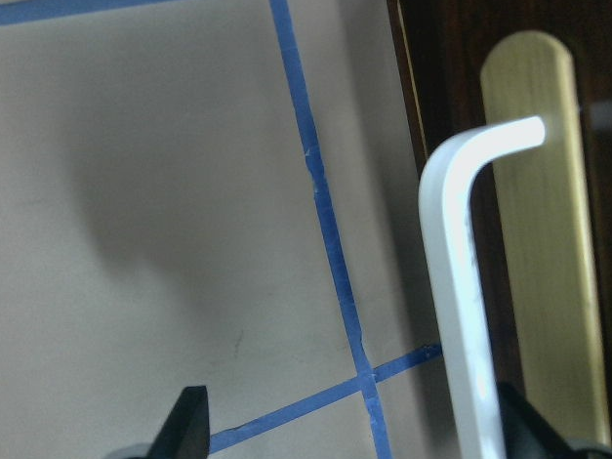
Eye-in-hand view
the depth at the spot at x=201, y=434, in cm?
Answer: Its depth is about 13.8 cm.
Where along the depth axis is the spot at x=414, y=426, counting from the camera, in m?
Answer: Close to 0.305 m.
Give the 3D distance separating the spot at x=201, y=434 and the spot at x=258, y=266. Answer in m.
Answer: About 0.130 m, straight-line.
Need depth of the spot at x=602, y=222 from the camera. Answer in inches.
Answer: Roughly 6.1 in from the viewpoint.
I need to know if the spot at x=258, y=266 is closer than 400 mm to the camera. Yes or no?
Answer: Yes.
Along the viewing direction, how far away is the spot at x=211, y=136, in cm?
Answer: 24.6 cm.
